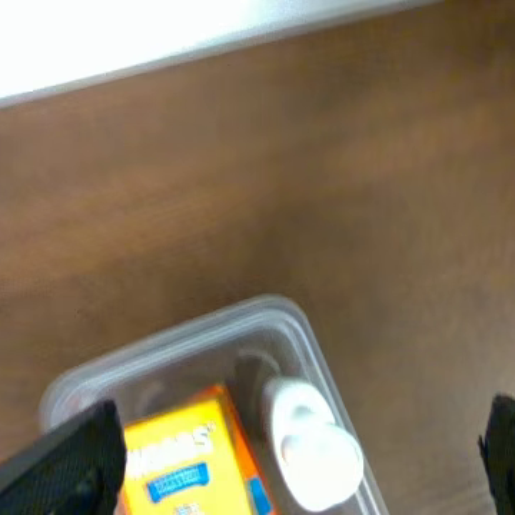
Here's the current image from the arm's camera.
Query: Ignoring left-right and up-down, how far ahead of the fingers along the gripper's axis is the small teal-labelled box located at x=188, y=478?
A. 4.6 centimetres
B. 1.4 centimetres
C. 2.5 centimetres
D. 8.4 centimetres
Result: D
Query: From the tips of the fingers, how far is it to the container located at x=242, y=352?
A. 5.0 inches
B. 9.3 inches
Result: B
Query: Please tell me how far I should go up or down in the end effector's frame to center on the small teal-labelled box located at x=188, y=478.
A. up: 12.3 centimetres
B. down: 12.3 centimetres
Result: B
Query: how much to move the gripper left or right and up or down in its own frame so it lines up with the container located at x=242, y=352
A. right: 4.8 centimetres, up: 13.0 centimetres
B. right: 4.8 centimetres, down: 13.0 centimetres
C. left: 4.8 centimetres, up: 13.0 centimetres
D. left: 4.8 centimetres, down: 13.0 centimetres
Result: D
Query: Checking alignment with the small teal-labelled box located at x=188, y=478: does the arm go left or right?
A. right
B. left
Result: B
